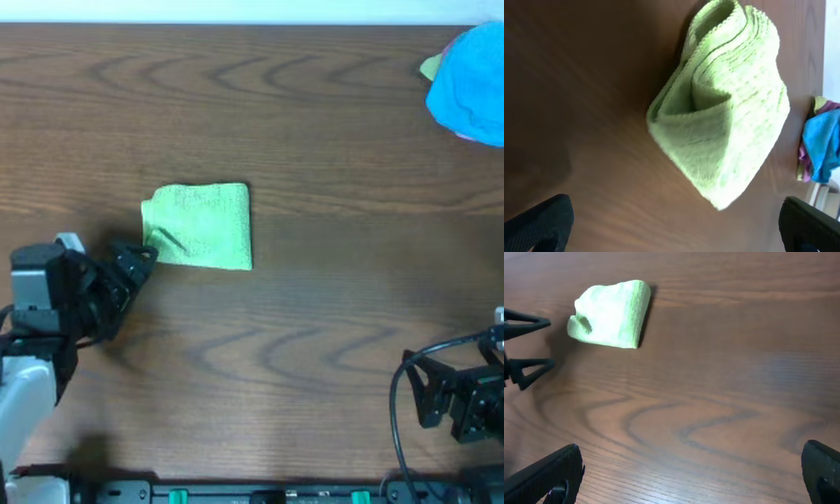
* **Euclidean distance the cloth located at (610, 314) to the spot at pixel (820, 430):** 0.371 meters
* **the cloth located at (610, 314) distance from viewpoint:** 0.417 meters
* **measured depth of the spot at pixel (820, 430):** 0.256 meters
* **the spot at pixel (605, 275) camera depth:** 0.533 meters
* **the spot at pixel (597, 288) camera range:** 0.453 meters
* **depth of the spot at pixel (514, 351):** 0.553 meters
